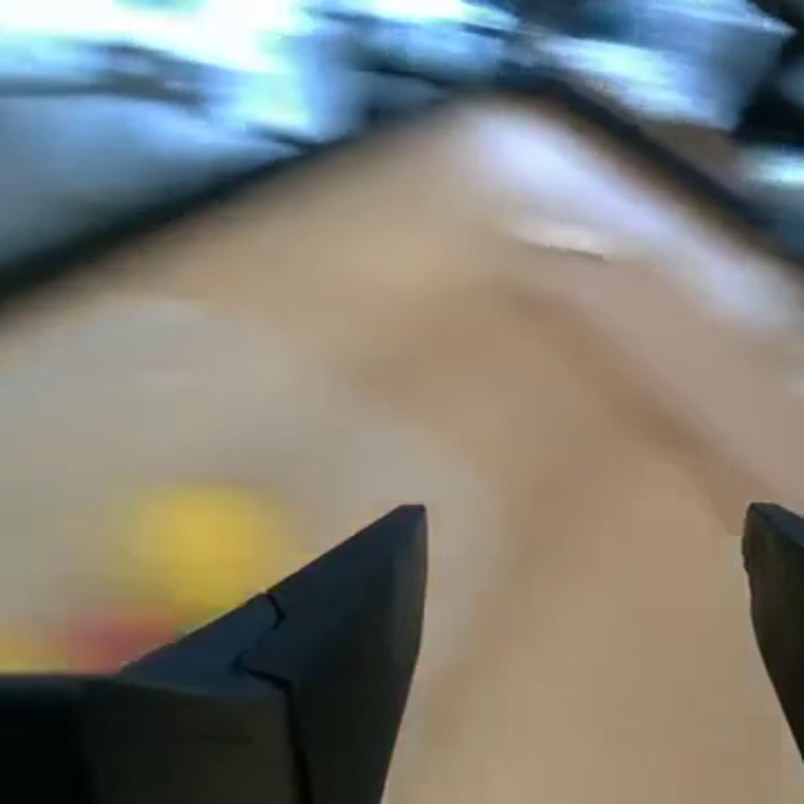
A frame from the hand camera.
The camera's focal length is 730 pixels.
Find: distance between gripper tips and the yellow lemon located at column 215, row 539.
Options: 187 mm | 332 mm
187 mm
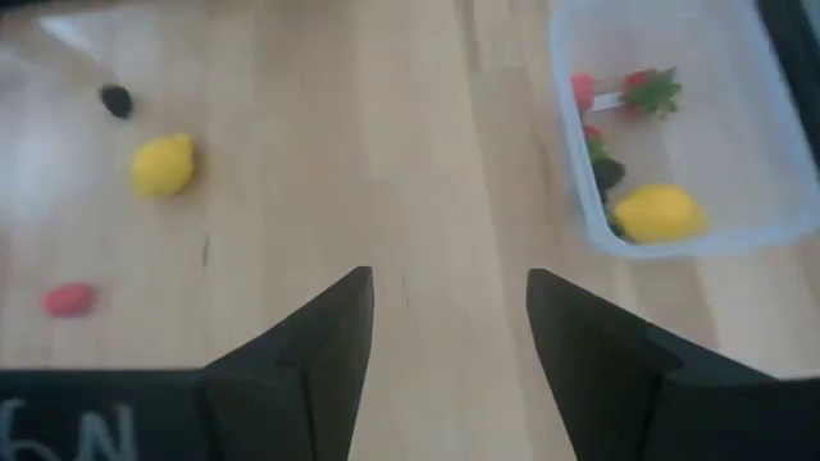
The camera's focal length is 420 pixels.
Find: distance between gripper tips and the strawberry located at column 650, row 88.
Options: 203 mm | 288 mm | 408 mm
288 mm
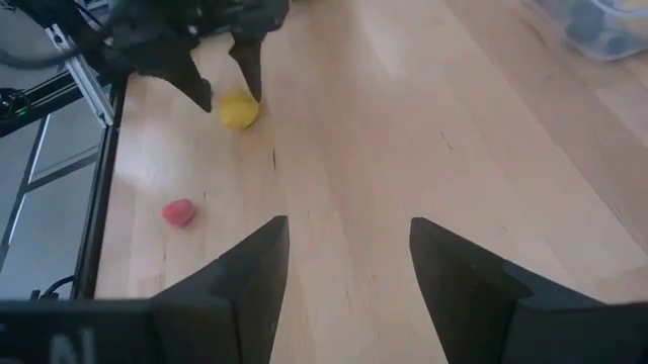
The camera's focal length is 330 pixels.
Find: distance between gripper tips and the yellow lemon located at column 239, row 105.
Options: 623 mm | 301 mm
301 mm
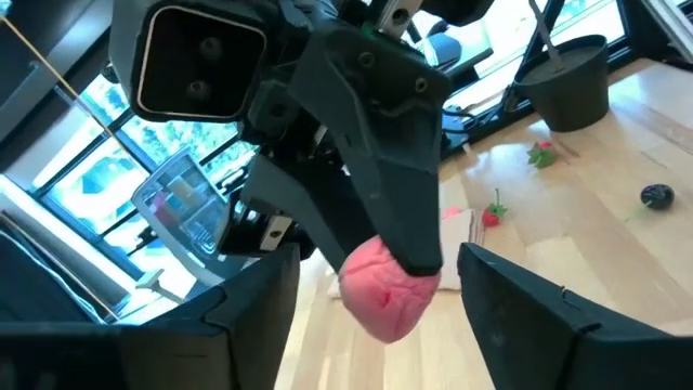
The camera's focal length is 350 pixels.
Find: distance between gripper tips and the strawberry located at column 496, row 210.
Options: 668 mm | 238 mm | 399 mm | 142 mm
399 mm
